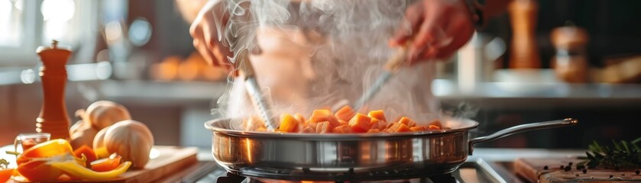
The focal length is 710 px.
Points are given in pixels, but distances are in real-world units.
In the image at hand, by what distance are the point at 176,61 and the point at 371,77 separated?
7.13 feet

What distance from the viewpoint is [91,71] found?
3613 mm

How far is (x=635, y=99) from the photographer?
3145mm

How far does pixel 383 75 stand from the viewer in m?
1.54

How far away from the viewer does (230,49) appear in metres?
1.34

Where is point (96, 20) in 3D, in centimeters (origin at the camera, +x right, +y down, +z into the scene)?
(-122, -38, 386)

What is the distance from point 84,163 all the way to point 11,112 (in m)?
1.49

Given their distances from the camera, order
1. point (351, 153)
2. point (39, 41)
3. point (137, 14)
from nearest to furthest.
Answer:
point (351, 153) < point (39, 41) < point (137, 14)

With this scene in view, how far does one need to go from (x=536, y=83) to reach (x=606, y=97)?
1.12 ft

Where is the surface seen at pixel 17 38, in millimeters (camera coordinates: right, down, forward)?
(-1296, -227, 3039)

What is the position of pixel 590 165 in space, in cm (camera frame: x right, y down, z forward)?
(44, 12, 116)

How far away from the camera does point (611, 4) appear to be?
3957 mm

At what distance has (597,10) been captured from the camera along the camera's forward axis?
156 inches

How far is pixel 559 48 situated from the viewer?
3.64 metres

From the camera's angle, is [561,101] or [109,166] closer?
[109,166]

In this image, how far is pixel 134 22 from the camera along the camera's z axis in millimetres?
4188

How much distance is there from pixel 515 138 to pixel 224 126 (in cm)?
252

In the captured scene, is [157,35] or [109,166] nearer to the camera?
[109,166]

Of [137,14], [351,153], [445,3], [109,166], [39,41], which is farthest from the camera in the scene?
[137,14]

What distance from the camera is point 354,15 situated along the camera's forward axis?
1902mm

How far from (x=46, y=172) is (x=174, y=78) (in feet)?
8.89

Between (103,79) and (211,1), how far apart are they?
7.91ft

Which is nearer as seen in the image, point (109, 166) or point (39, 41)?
point (109, 166)
